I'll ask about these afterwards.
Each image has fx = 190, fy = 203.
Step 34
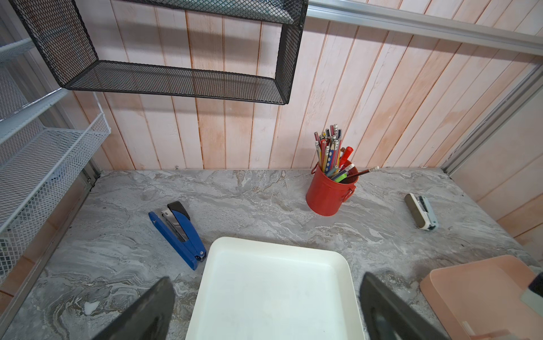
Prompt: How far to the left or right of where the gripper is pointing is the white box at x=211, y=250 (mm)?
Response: left by 102

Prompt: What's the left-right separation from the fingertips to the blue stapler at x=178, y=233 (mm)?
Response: left by 177

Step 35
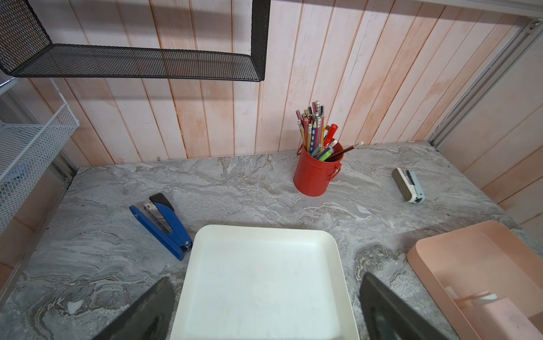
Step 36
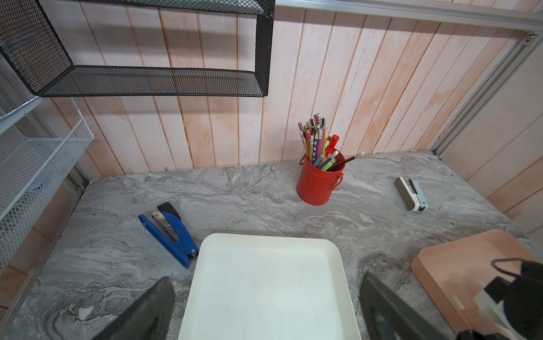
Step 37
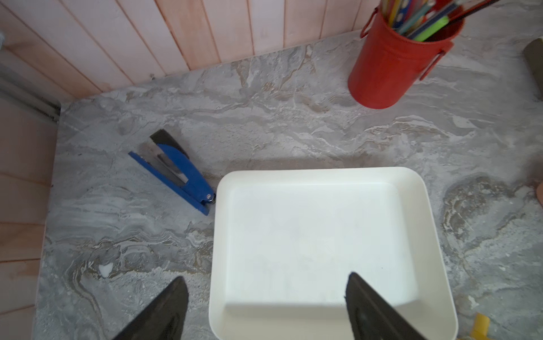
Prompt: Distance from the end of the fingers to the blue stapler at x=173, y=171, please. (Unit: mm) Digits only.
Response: 242

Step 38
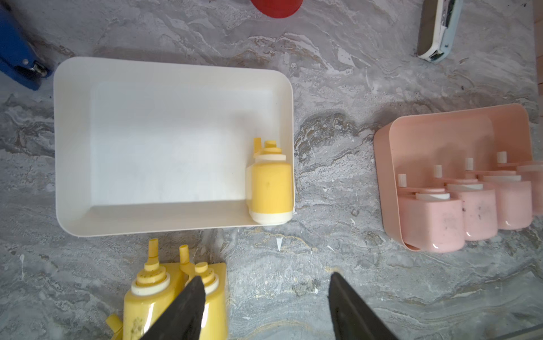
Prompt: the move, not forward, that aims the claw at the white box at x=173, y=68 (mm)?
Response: left by 112, up by 90

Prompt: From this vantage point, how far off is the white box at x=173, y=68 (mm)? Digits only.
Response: 227

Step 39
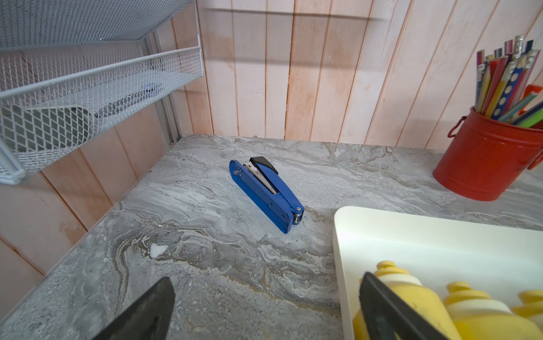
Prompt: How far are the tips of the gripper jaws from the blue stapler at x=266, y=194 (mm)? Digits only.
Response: 170

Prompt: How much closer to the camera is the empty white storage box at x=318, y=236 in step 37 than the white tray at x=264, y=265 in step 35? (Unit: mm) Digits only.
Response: 96

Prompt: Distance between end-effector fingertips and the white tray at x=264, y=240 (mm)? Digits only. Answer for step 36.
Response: 302

